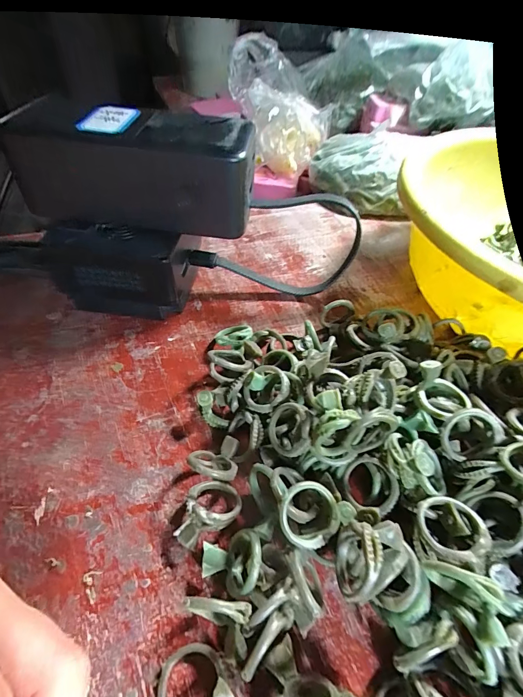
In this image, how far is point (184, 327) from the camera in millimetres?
232

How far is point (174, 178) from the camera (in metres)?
0.183

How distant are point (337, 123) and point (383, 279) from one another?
0.306 metres

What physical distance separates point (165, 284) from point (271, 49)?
0.291 metres

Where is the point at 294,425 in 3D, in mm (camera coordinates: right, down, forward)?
(15, 36, 169)

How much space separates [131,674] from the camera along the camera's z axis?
0.125 metres

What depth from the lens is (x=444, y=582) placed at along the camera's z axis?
0.431ft

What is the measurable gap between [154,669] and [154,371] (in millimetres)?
131

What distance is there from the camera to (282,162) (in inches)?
14.18

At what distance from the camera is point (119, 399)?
0.639ft

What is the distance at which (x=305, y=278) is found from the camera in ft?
0.893

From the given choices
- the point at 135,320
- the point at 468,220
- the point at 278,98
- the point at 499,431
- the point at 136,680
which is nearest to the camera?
the point at 136,680

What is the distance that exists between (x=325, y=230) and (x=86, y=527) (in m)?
0.276

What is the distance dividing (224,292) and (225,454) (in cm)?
12.4

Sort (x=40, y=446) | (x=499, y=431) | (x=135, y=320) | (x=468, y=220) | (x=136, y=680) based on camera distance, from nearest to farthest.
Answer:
(x=136, y=680)
(x=499, y=431)
(x=40, y=446)
(x=135, y=320)
(x=468, y=220)

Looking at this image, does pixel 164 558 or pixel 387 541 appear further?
pixel 164 558

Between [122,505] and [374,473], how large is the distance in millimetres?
112

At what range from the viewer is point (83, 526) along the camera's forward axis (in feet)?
0.505

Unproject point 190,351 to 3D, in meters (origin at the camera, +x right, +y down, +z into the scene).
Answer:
(-0.043, 0.002, 0.220)

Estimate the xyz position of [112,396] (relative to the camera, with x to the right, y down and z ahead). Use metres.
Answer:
(-0.081, 0.026, 0.195)

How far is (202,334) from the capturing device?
0.229 meters

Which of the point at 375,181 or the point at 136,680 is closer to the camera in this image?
the point at 136,680

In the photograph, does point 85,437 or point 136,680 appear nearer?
point 136,680
